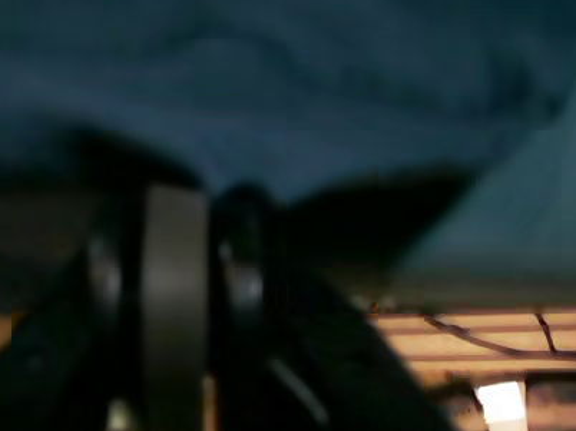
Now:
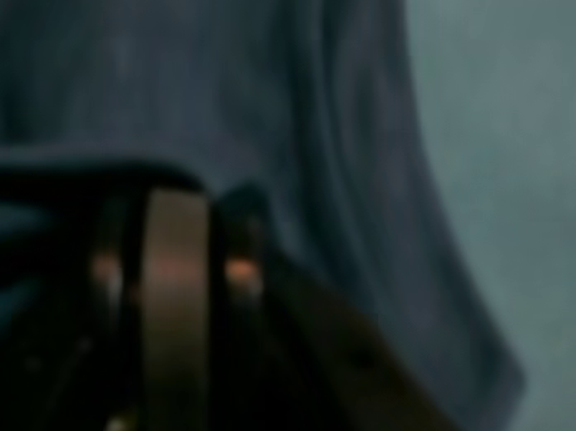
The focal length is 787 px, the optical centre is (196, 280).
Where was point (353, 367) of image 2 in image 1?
on the gripper
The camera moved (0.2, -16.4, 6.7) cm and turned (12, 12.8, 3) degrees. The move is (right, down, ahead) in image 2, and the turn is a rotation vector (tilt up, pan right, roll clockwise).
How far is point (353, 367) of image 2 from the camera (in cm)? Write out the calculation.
Match in image 1: it moves with the camera, so can't triangulate
Estimated depth ≈ 8.0 cm
